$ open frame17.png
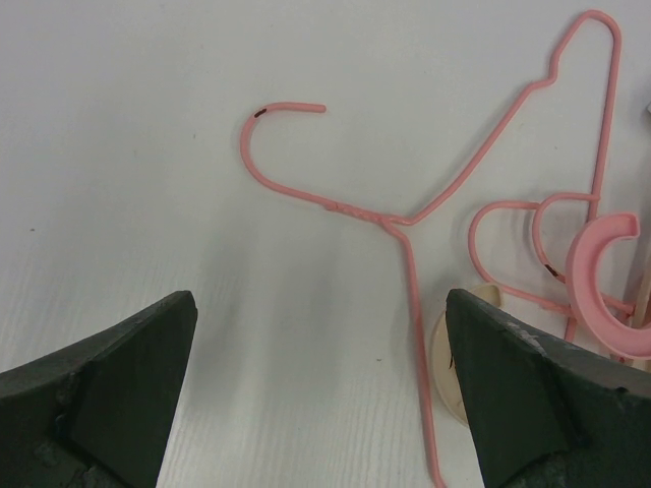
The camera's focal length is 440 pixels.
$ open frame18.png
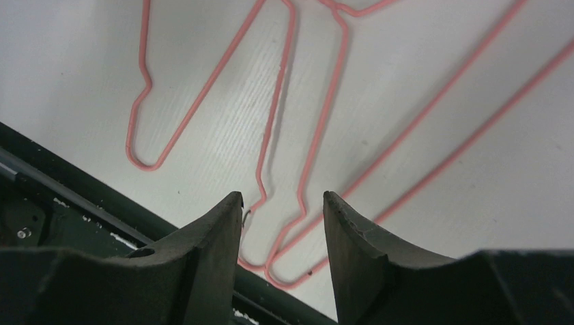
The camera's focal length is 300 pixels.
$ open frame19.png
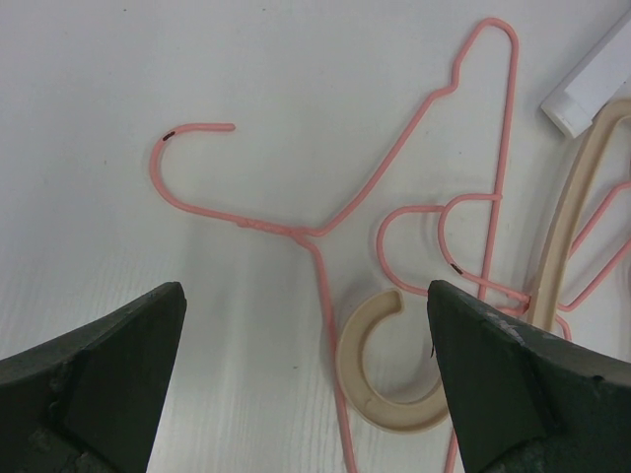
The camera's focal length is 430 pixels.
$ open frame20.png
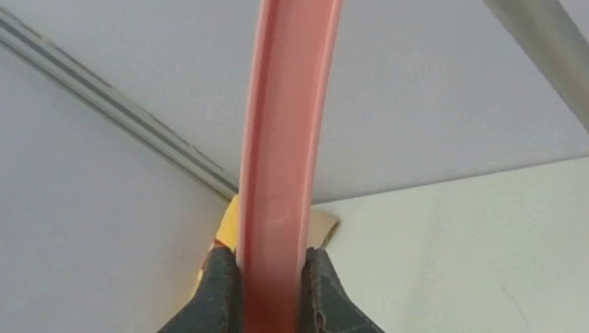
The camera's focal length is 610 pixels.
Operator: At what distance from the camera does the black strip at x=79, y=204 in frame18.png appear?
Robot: approximately 292 mm
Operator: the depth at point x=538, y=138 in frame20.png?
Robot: approximately 630 mm
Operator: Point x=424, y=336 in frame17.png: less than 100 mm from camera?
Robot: no
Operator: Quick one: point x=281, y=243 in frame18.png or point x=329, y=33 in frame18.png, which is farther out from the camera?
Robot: point x=281, y=243 in frame18.png
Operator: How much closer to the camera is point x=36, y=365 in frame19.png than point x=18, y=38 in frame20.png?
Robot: 695 mm
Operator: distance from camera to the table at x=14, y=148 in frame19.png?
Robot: approximately 223 mm
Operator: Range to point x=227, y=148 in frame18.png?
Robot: approximately 246 mm
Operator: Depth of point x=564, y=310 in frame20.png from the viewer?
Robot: approximately 541 mm
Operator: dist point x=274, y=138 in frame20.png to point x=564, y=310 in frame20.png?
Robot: approximately 508 mm
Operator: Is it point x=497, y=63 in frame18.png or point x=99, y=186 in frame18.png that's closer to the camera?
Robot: point x=497, y=63 in frame18.png
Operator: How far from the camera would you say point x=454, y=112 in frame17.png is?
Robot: approximately 266 mm
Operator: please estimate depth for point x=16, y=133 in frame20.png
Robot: approximately 773 mm
